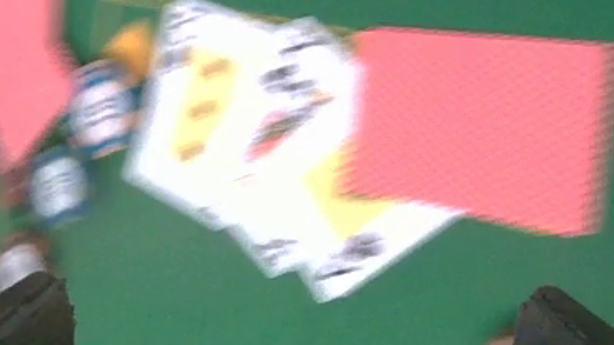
the card at (203,85) long side - 9.3 cm.
the card at (203,85) z-depth - 29.2 cm.
